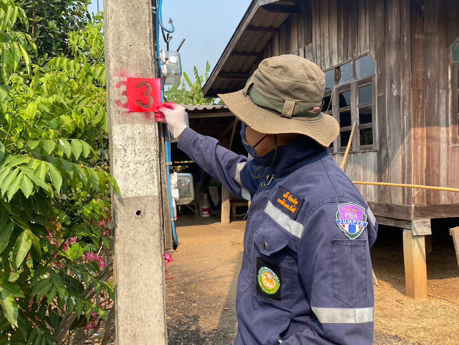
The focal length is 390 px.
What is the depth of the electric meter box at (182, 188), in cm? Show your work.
Endpoints: (182, 172), (182, 205)
Physical span ≈ 19.4 cm
Apparent span = 205 − 172 = 33 px
Distance from the camera = focal length × physical span ÷ apparent span = 390 × 19.4 ÷ 33 = 229.3 cm
